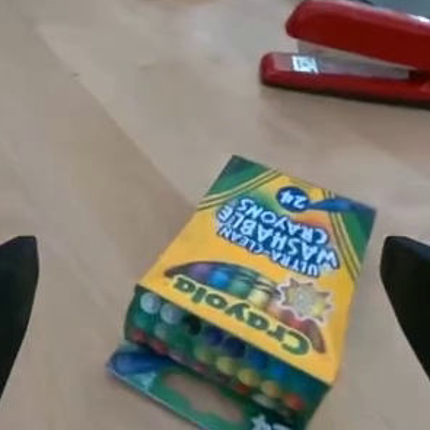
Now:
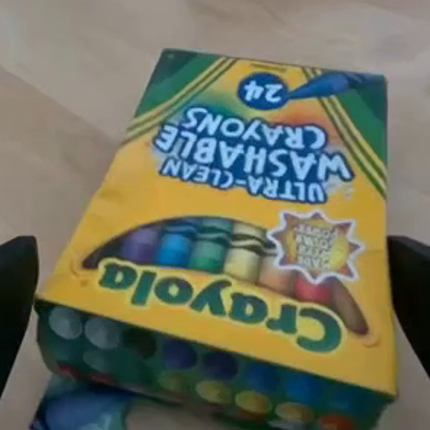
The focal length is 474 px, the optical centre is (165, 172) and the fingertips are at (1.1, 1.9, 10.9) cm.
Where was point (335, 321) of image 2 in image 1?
[307, 341]
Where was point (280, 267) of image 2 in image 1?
[281, 306]
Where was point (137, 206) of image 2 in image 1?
[201, 249]
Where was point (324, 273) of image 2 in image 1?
[306, 316]
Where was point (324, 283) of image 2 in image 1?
[305, 321]
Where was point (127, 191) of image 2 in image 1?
[196, 239]
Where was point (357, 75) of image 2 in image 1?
[358, 203]
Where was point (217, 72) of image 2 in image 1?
[266, 179]
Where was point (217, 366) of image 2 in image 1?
[233, 349]
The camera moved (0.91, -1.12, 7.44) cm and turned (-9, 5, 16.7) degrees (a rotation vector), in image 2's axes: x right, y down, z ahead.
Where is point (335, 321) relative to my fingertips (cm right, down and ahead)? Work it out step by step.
Same point in image 1: (307, 341)
Lens distortion: small
Without the rotation = (307, 341) rotated by (9, -5, -16.7) degrees = (289, 220)
Shift in y = 220 − 321 = -101 px
Pixels from centre = 220 − 172 = 48 px
Depth = (focal length × move down − pixels from centre × move ahead) ÷ shift = (474 × (-1.12) − 48 × 7.44) ÷ (-101) = (-530.88 − 357.12) ÷ (-101) = -888 ÷ (-101) = 8.8 cm
Right of the camera = (x − centre x) × depth ÷ focal length = (335 − 165) × 8.8 ÷ 474 = 3.2 cm
Down from the camera = (y − centre y) × depth ÷ focal length = (321 − 172) × 8.8 ÷ 474 = 2.8 cm
From the fingertips = (right, down, depth) − fingertips = (3.2, 2.8, 8.8) − (1.1, 1.9, 10.9) = (2.1, 0.9, -2.1) cm
Between the fingers? maybe
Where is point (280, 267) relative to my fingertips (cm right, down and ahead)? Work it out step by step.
Same point in image 1: (281, 306)
Lens distortion: small
Without the rotation = (281, 306) rotated by (9, -5, -16.7) degrees = (257, 197)
Shift in y = 197 − 267 = -70 px
Pixels from centre = 197 − 172 = 25 px
Depth = (focal length × move down − pixels from centre × move ahead) ÷ shift = (474 × (-1.12) − 25 × 7.44) ÷ (-70) = (-530.88 − 186) ÷ (-70) = -716.88 ÷ (-70) = 10.2 cm
Right of the camera = (x − centre x) × depth ÷ focal length = (280 − 165) × 10.2 ÷ 474 = 2.5 cm
Down from the camera = (y − centre y) × depth ÷ focal length = (267 − 172) × 10.2 ÷ 474 = 2.0 cm
From the fingertips = (right, down, depth) − fingertips = (2.5, 2.0, 10.2) − (1.1, 1.9, 10.9) = (1.4, 0.1, -0.7) cm
Between the fingers? yes
